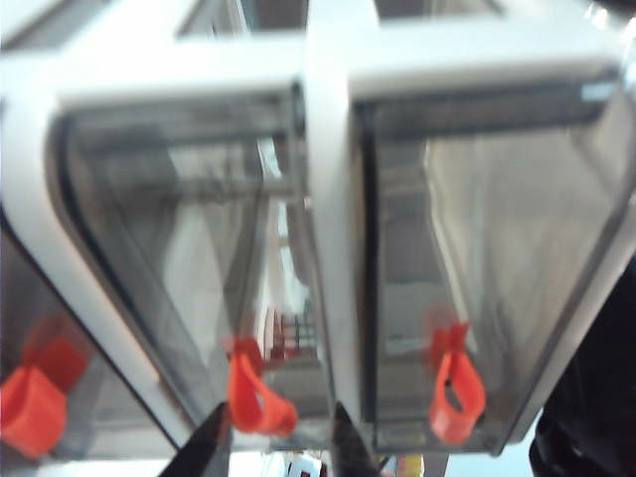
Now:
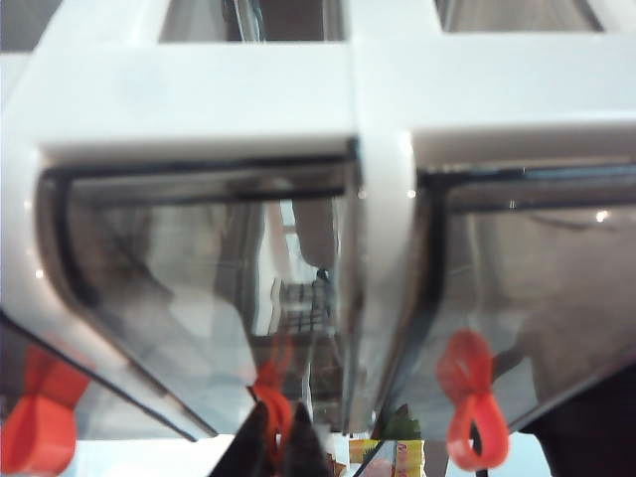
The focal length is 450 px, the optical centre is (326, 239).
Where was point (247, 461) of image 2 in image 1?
on the gripper
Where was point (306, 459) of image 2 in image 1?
on the gripper
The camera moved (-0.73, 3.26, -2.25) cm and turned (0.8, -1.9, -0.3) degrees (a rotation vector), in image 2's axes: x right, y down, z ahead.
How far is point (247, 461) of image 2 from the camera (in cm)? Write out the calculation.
Same point in image 1: it moves with the camera, so can't triangulate
Depth by eye ≈ 7.8 cm
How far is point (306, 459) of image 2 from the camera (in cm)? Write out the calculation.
Same point in image 1: it moves with the camera, so can't triangulate
Depth by eye ≈ 7.9 cm
